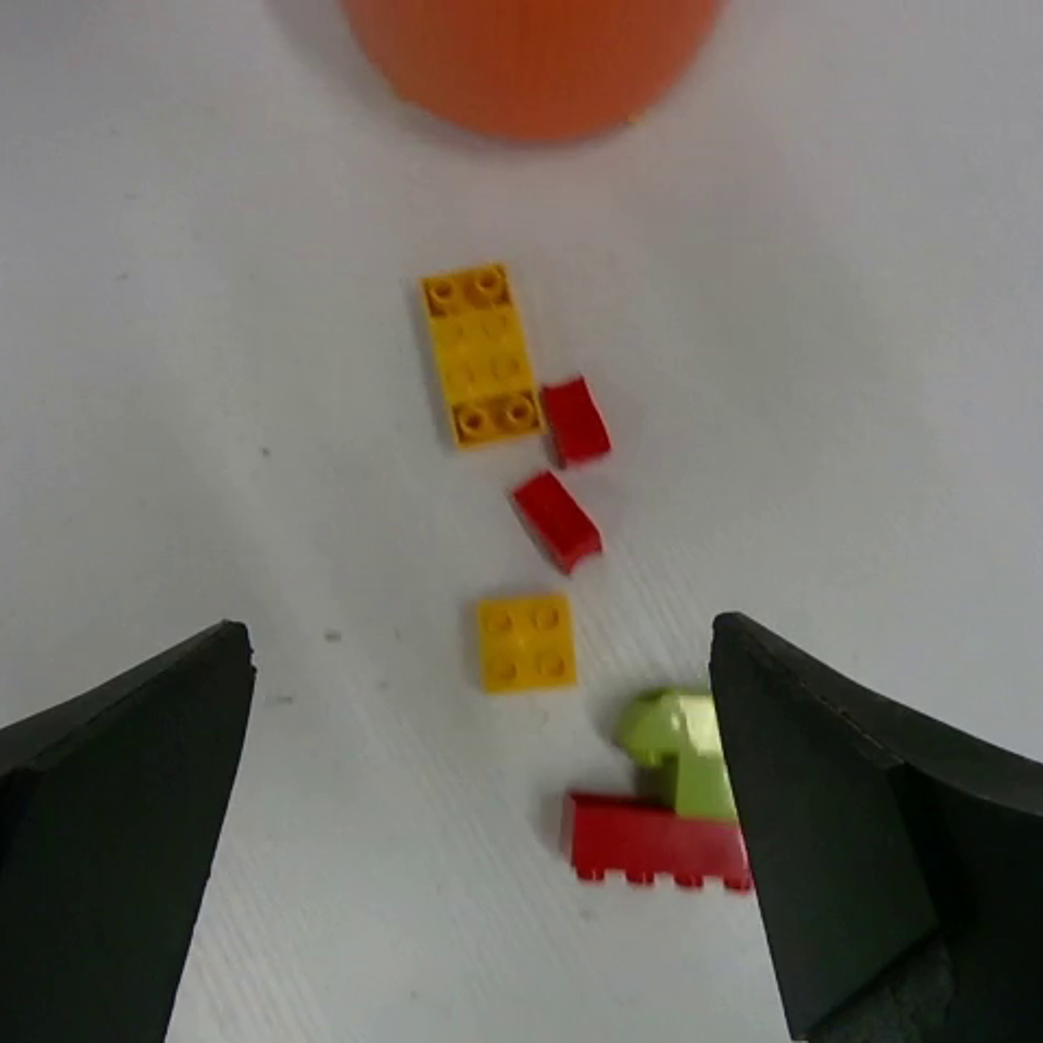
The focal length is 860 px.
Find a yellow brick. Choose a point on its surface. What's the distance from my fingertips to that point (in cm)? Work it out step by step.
Where the fingertips would meet: at (480, 639), depth ≈ 14.9 cm
Yellow brick: at (529, 631), depth ≈ 28.7 cm
Ahead = object depth − fingertip depth = 28.7 − 14.9 = 13.8 cm
Right of the fingertips ≈ 1.1 cm
Down from the fingertips ≈ 1.5 cm
Total distance = √(ahead² + right² + down²) = √(13.8² + 1.1² + 1.5²) = 13.9 cm
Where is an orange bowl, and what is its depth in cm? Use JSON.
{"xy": [533, 70], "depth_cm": 28.3}
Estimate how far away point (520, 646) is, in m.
0.29
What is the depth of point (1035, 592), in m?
0.32
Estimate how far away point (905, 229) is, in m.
0.33
